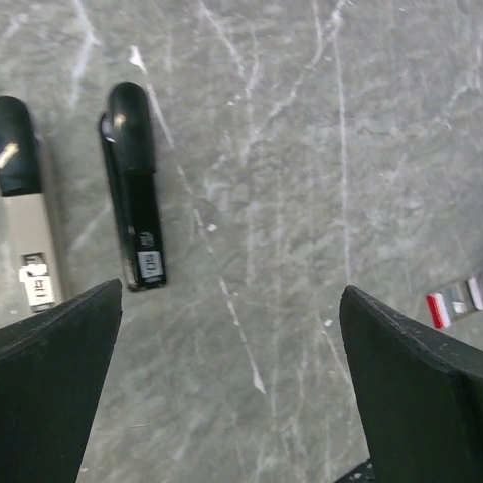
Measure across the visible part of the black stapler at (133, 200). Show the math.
Actual size ~ 14.3 cm
Edge pixels: (119, 83), (145, 288)
Size in pixels = sqrt((145 - 119)**2 + (288 - 83)**2) = 207 px
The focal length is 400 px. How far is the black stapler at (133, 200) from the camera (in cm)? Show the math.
Depth = focal length * actual size / size in pixels = 400 * 14.3 / 207 = 27.6 cm
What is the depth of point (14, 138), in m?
0.246
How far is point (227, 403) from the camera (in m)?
0.330
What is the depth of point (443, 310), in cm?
41.8
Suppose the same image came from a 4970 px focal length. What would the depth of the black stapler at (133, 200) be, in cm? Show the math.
Depth = focal length * actual size / size in pixels = 4970 * 14.3 / 207 = 343.3 cm
